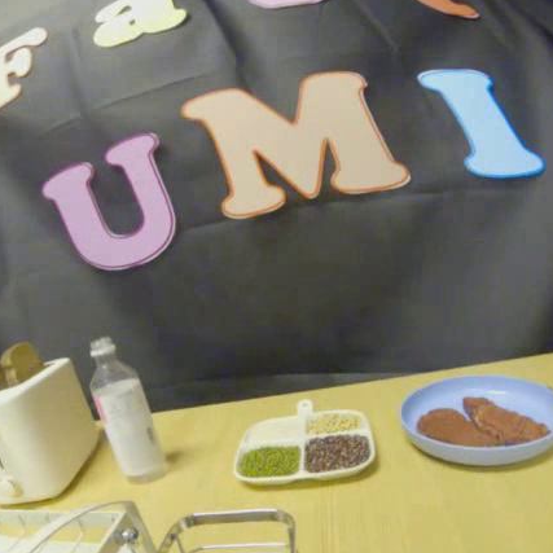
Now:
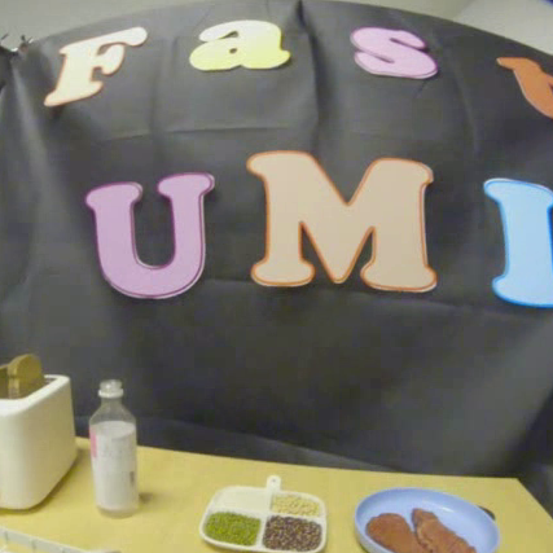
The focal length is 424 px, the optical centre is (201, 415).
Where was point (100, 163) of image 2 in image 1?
[44, 156]
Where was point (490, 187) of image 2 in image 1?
[424, 79]
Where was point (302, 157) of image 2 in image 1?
[233, 93]
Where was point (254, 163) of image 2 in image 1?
[189, 110]
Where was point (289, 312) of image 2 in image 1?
[274, 239]
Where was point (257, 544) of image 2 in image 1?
[299, 471]
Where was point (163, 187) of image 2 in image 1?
[111, 157]
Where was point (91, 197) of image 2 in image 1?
[47, 188]
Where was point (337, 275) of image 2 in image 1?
[308, 190]
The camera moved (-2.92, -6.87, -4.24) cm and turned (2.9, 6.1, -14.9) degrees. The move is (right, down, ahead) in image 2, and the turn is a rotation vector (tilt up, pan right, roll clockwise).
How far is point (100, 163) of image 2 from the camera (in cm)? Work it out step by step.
Same point in image 1: (44, 156)
Lens distortion: too large to triangulate
Estimated depth ≈ 82.4 cm
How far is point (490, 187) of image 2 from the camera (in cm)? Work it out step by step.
Same point in image 1: (424, 79)
Lens distortion: too large to triangulate
Estimated depth ≈ 58.3 cm
